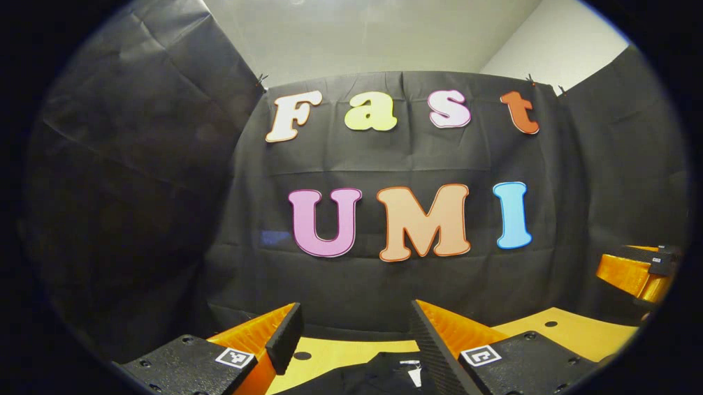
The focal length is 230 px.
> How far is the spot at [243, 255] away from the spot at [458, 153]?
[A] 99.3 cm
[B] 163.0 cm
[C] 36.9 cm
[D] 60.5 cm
A
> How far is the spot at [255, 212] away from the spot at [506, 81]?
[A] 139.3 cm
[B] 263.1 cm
A
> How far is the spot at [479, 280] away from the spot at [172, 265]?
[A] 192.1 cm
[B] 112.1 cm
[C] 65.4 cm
B
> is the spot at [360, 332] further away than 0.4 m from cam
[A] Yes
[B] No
A
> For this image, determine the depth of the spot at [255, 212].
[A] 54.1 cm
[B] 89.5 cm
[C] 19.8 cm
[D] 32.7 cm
B
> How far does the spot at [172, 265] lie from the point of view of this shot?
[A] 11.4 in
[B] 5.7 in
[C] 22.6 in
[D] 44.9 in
C
